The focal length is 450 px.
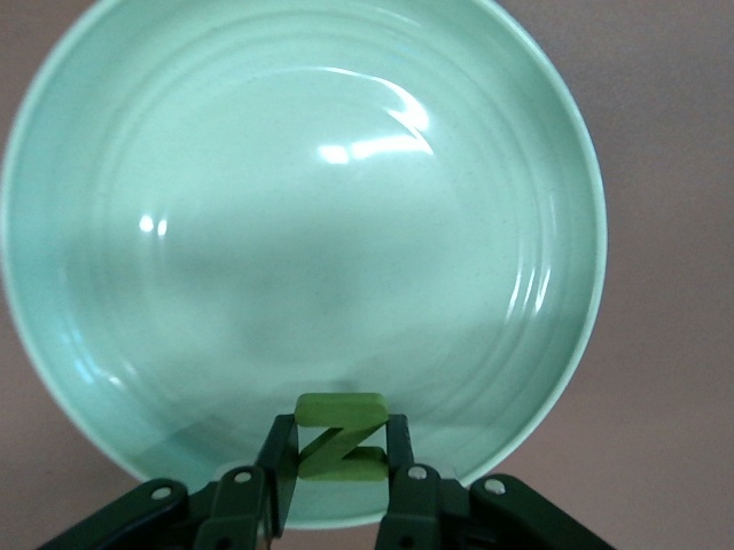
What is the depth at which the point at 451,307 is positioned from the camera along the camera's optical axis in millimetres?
173

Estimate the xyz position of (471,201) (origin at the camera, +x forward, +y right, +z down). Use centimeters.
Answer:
(16.4, 3.8, -2.8)

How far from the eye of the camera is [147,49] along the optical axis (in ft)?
0.468

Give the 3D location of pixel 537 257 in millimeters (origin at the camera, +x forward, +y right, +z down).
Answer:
(163, 62, -7)

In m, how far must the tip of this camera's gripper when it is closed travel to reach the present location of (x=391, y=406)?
0.027

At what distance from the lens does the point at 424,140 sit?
15.9 centimetres

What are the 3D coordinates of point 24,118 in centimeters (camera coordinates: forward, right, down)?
(13.6, -10.7, -4.9)

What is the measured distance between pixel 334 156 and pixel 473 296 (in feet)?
0.244

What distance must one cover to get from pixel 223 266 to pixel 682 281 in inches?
7.21

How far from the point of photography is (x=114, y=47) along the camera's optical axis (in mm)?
138

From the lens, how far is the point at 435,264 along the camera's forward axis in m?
0.170

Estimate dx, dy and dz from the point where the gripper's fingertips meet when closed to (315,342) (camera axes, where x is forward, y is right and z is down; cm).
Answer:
(1.1, -1.0, -3.4)

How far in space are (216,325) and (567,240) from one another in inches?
5.33

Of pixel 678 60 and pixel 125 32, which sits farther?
pixel 678 60

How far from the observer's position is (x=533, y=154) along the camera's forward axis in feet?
0.514

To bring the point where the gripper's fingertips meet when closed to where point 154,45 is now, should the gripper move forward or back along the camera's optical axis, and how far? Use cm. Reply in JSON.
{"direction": "back", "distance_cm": 2.1}

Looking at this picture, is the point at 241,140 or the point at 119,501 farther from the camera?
the point at 241,140

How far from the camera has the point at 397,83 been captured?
154 mm

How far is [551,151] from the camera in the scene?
0.156 meters

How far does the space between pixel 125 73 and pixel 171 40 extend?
0.74 inches

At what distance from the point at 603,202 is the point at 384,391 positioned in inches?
4.27

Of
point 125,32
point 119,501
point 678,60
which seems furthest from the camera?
point 678,60

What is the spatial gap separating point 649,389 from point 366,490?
12.8cm

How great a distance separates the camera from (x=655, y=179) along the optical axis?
0.556 ft

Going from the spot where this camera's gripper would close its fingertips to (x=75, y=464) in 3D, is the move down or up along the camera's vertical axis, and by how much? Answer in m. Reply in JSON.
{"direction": "down", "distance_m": 0.020}

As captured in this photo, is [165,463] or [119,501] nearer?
[119,501]

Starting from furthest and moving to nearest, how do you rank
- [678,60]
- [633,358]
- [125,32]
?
[633,358] → [678,60] → [125,32]
